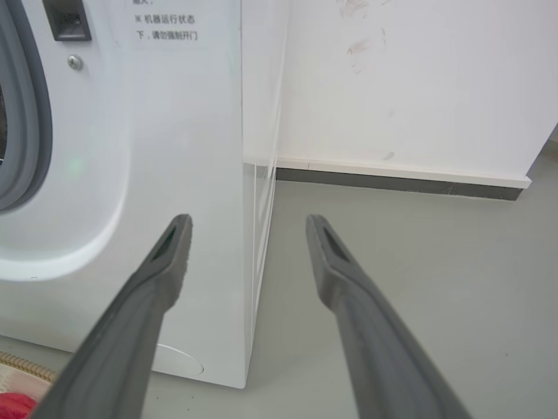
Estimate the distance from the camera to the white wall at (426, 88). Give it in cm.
69.6 cm
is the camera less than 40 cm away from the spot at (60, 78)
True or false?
true
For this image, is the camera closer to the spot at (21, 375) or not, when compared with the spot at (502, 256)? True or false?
true
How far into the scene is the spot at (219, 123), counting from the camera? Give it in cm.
15.2 cm
